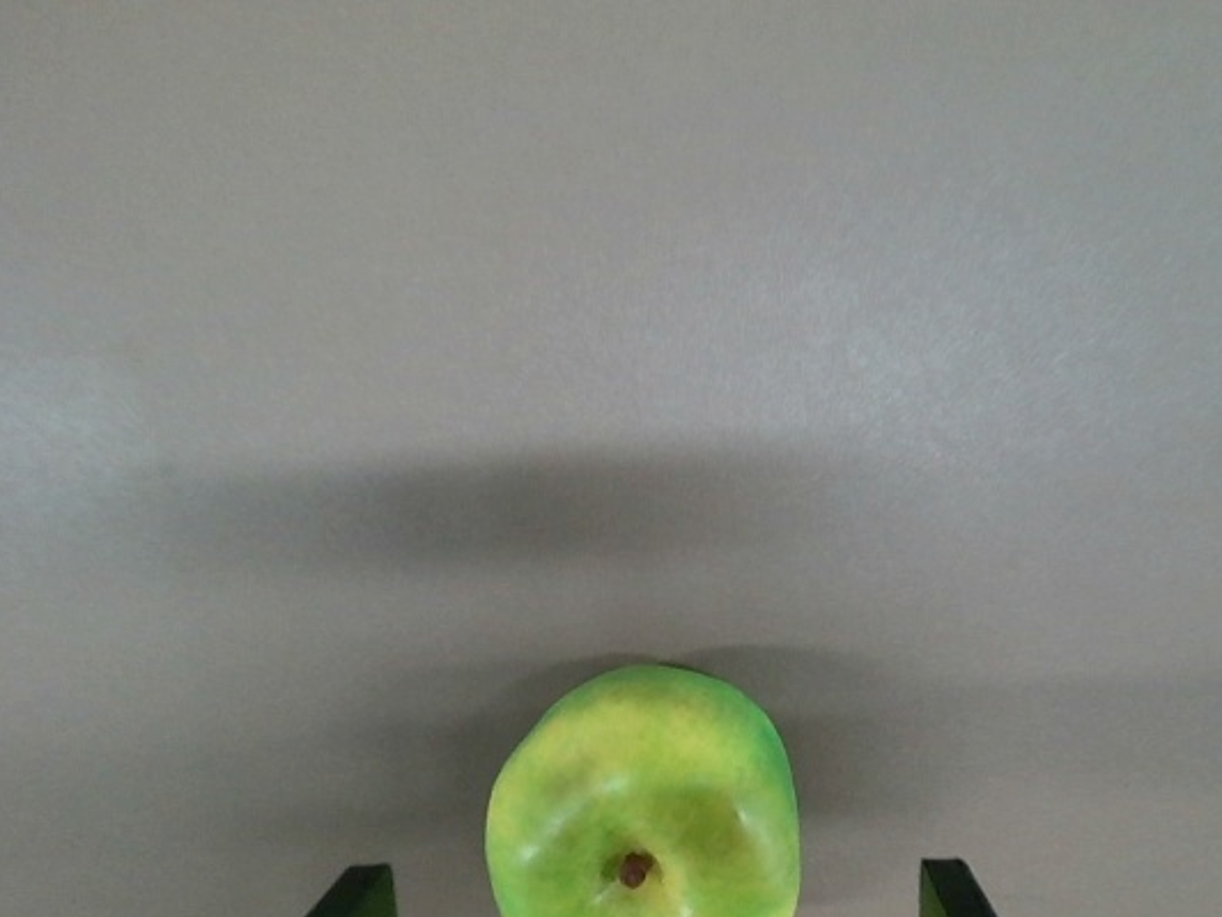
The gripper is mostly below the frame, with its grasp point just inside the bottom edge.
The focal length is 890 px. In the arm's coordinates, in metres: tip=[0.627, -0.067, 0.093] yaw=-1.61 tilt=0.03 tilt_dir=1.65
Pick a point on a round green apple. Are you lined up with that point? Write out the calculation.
Round green apple: pixel (644, 814)
Spot straight below the gripper: (672, 802)
Error right in the picture ≈ -0.007 m
Error up in the picture ≈ -0.003 m
Picture right, in the arm's axes = (cos(yaw), sin(yaw)) = (cos(-1.61), sin(-1.61)) = (-0.039, -0.999)
Picture up, in the arm's axes = (-sin(yaw), cos(yaw)) = (0.999, -0.039)
Move = error right * picture right + error up * picture up = -0.007 * (-0.039, -0.999) + (-0.003) * (0.999, -0.039) = (-0.003, 0.007) m
Target = tip + move = (0.627, -0.067) + (-0.003, 0.007) = (0.624, -0.060) m
Distance to move = sqrt((-0.003)^2 + 0.007^2) = 0.008 m
Lined up (within 0.02 m)? 0.008 < 0.02, so yes
